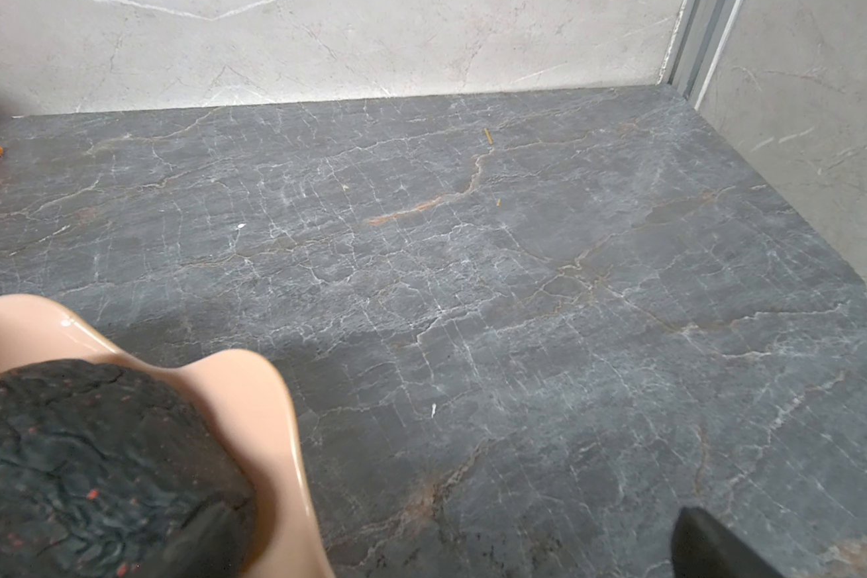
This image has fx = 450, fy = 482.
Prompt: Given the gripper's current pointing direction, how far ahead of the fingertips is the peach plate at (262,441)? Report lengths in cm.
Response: 3.2 centimetres

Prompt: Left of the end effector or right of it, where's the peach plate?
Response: left

